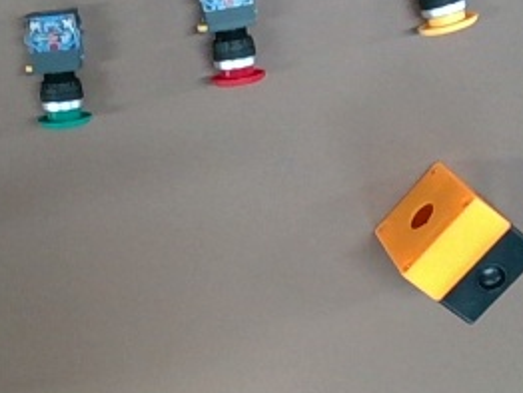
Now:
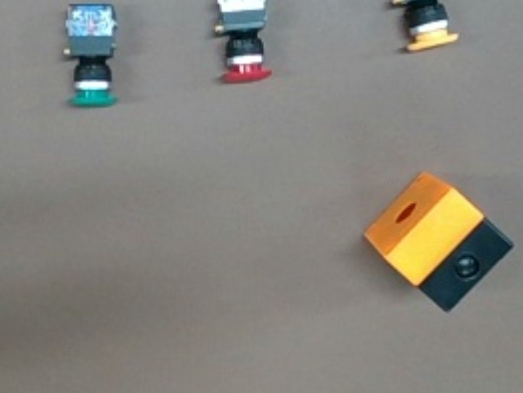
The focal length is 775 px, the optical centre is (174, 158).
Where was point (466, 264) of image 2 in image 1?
[490, 274]
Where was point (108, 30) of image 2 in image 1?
[74, 42]
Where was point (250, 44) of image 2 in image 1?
[239, 45]
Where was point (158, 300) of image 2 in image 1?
[157, 316]
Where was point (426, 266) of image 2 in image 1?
[447, 281]
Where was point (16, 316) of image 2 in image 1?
[7, 344]
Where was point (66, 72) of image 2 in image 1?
[30, 89]
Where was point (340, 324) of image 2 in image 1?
[352, 323]
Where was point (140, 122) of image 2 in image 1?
[120, 135]
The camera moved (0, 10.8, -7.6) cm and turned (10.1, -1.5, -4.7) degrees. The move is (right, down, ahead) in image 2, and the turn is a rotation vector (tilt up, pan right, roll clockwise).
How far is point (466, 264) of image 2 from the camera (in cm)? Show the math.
Same point in image 1: (490, 274)
Lens distortion: small
Corrected for the turn = (490, 274) rotated by (-10.1, 1.5, 4.7) degrees = (512, 450)
Parallax in y = 450 − 264 = 186 px
Pixels from centre = 450 − 158 = 292 px
Depth = (focal length × move down − pixels from centre × move ahead) / parallax = (775 × 10.8 − 292 × (-7.6)) / 186 = (8370 − (-2219.2)) / 186 = 10589.2 / 186 = 56.9 cm
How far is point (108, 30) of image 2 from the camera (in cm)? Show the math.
Same point in image 1: (74, 42)
Lens distortion: small
Corrected for the turn = (74, 42) rotated by (-10.1, 1.5, 4.7) degrees = (100, 173)
Parallax in y = 173 − 30 = 143 px
Pixels from centre = 173 − 158 = 15 px
Depth = (focal length × move down − pixels from centre × move ahead) / parallax = (775 × 10.8 − 15 × (-7.6)) / 143 = (8370 − (-114)) / 143 = 8484 / 143 = 59.3 cm
